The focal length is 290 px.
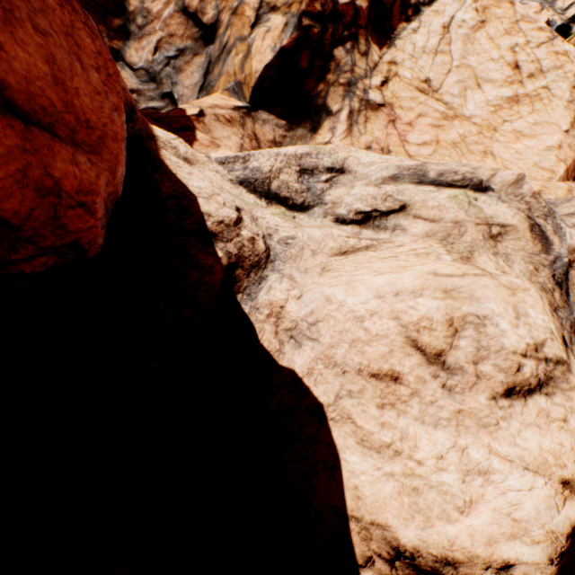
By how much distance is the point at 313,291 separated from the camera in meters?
4.11

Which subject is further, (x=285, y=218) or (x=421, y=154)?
(x=421, y=154)

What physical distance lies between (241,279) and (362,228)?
2130 millimetres

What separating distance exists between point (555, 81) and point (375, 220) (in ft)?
52.5

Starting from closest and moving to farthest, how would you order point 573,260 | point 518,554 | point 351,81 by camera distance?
point 518,554 → point 573,260 → point 351,81

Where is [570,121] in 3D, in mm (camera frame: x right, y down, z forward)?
(12347, -7221, 12523)

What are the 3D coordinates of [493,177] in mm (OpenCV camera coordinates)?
(3211, -1714, 4477)

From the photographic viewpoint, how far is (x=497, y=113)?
41.1 feet

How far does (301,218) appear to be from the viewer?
541 centimetres

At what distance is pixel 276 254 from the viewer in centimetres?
470

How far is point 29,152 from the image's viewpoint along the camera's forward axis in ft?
6.95

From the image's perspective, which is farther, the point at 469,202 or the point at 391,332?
the point at 469,202

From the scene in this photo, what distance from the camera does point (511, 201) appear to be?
14.1 ft

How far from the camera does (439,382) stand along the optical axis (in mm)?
2719

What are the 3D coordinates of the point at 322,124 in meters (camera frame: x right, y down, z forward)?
(1.50, -6.89, 12.14)

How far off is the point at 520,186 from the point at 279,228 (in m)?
3.75

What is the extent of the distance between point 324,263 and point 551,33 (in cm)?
1970

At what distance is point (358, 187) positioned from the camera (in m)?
5.05

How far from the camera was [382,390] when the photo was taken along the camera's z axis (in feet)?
9.56

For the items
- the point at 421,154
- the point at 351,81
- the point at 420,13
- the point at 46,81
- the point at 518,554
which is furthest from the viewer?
the point at 420,13

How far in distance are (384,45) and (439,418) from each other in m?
16.4

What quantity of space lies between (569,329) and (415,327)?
2.24 meters

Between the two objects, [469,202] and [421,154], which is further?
[421,154]
